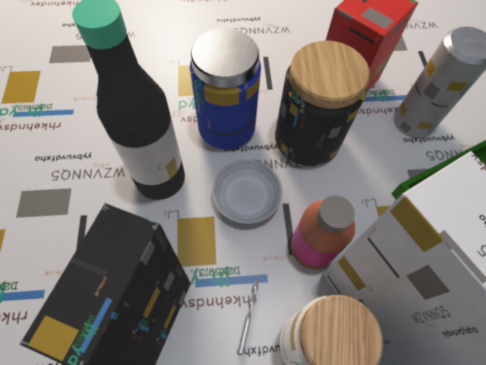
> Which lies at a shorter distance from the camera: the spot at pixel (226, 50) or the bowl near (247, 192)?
the spot at pixel (226, 50)
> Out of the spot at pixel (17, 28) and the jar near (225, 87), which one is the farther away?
the spot at pixel (17, 28)
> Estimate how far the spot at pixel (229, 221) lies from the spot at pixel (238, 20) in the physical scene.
approximately 328mm
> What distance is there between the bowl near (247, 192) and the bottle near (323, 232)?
approximately 131mm
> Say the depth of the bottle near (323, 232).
approximately 322mm
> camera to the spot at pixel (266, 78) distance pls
approximately 513mm
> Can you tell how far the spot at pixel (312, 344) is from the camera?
approximately 252mm
